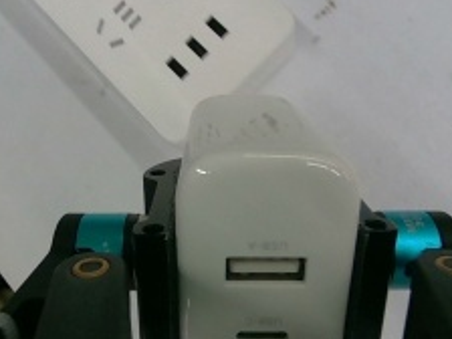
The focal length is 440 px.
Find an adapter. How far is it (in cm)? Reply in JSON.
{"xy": [267, 190], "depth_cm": 7.1}
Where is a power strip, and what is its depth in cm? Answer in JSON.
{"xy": [182, 31], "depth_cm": 21.6}
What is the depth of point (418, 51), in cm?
22.1
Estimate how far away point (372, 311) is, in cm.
8.2
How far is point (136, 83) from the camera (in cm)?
22.0
